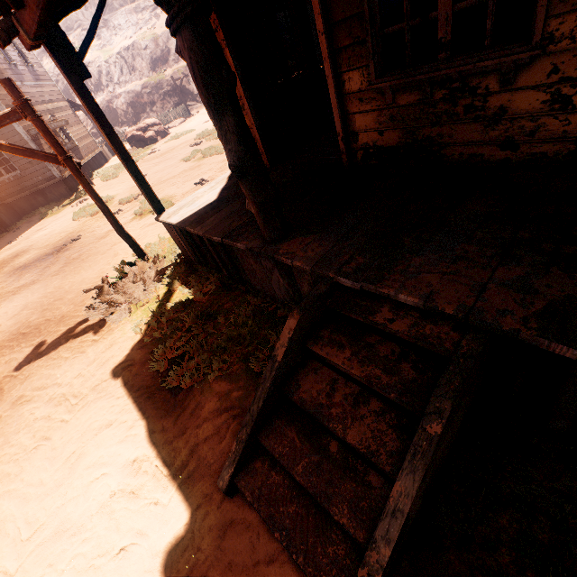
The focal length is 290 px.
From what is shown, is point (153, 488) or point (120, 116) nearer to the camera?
point (153, 488)

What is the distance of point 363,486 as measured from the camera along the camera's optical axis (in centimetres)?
184

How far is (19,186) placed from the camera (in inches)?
558

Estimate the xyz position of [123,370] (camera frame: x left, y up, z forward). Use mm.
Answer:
(2229, -1105, 3908)

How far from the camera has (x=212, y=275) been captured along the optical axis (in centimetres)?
470

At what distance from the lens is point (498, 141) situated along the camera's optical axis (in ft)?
8.85

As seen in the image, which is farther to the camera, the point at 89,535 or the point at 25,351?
the point at 25,351

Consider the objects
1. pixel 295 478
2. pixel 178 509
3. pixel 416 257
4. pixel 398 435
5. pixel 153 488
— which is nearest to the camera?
pixel 398 435

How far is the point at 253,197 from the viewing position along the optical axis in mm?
2729

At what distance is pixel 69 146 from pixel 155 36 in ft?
81.5

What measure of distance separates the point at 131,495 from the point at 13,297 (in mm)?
7297

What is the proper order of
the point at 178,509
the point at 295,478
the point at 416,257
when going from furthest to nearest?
the point at 178,509, the point at 416,257, the point at 295,478

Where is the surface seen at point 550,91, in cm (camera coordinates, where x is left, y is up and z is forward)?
(-207, 155, 228)

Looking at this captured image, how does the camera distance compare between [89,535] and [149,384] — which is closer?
[89,535]

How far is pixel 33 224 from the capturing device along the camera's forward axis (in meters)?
12.9

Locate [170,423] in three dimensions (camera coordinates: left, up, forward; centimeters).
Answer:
(123, -141, 302)

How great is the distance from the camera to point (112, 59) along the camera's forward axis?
3044cm

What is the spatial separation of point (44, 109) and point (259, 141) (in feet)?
60.0

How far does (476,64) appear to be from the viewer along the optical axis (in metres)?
2.38

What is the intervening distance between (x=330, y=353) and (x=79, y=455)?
9.87ft

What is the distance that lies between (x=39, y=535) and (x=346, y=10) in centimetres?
572

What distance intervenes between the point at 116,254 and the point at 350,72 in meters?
6.56

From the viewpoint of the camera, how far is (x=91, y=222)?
406 inches
